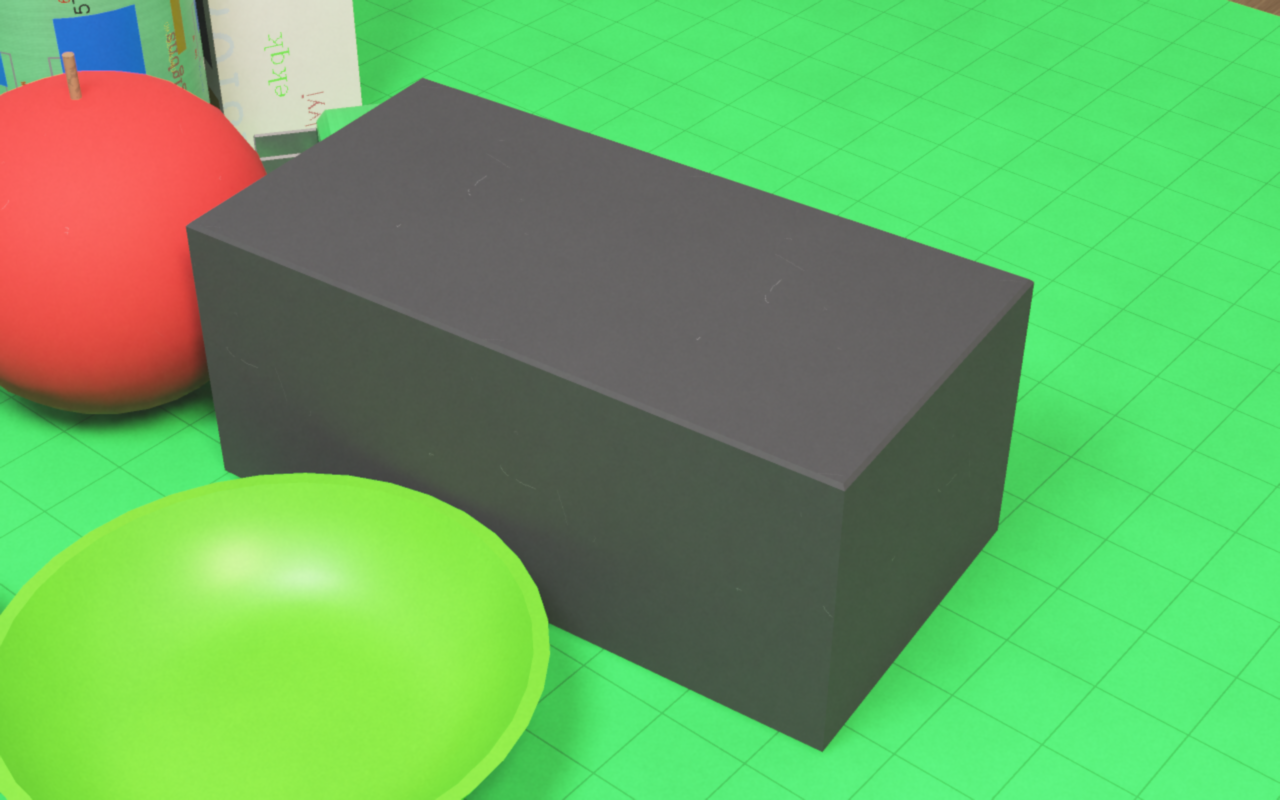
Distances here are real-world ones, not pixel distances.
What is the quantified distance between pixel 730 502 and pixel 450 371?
0.205 ft

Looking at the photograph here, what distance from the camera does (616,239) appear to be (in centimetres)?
39.1

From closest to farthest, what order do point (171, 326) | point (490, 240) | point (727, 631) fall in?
point (727, 631) → point (490, 240) → point (171, 326)

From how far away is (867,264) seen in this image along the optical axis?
0.383 metres

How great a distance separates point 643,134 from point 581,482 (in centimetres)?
21.2

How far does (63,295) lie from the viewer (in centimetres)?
40.6

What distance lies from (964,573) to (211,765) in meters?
0.158

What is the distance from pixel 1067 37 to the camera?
607mm

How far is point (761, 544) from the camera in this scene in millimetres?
347

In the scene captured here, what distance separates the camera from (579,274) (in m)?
0.380

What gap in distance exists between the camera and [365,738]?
36.5cm

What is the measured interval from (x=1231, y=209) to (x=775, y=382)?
225 millimetres

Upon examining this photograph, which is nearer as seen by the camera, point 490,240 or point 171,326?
point 490,240

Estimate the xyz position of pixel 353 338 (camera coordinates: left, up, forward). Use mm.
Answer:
(56, 12, 383)

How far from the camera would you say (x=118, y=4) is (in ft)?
1.556

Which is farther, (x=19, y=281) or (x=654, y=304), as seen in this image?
(x=19, y=281)

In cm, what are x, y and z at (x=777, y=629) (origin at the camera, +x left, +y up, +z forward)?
(-2.5, -4.2, 35.6)

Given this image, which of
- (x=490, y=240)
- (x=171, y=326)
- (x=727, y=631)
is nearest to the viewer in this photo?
(x=727, y=631)

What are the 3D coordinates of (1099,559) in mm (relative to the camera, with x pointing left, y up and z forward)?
(-97, -34, 412)

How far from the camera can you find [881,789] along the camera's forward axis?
36.1 centimetres

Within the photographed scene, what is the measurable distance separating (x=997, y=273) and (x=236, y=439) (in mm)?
167

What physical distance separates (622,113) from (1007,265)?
0.128 meters
